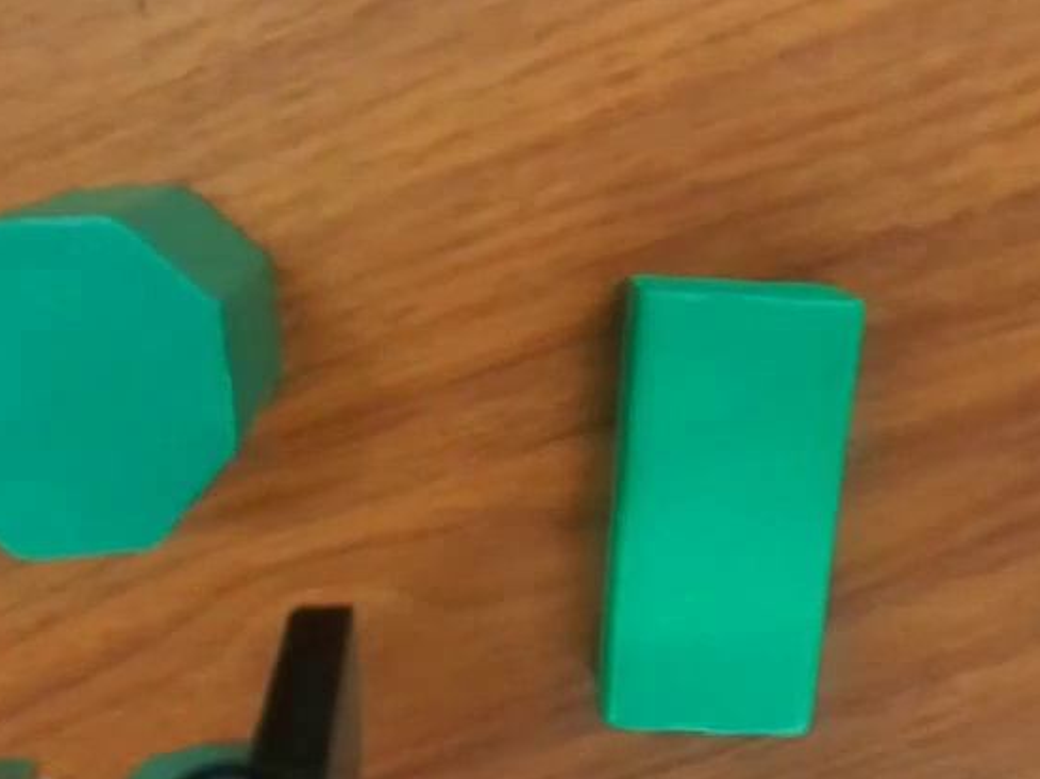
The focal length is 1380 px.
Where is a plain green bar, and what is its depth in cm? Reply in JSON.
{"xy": [742, 348], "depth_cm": 18.0}
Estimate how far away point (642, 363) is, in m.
0.182
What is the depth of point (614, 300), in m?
0.198
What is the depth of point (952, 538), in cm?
21.1
